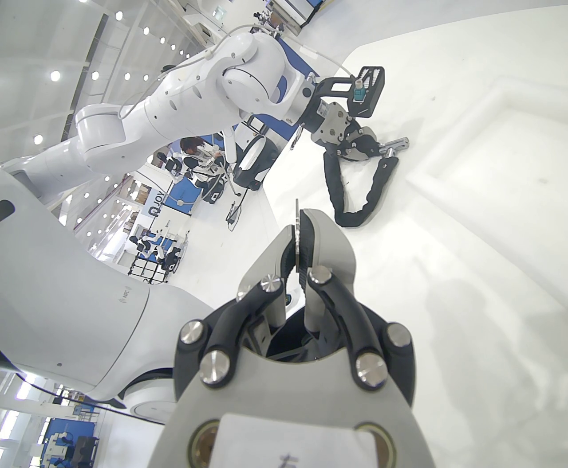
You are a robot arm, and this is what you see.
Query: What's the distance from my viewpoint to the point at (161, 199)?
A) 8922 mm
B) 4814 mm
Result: B
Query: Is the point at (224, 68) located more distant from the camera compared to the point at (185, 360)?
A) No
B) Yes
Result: B
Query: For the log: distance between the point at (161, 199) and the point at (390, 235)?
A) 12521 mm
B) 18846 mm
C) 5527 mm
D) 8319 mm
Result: C
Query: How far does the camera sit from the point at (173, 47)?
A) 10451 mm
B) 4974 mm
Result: B
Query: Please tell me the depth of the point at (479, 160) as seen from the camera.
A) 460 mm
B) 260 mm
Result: B
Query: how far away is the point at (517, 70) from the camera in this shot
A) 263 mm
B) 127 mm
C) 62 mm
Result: A
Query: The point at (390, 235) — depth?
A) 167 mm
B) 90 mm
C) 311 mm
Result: C
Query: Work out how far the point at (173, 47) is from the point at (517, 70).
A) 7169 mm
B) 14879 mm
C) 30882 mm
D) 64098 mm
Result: A
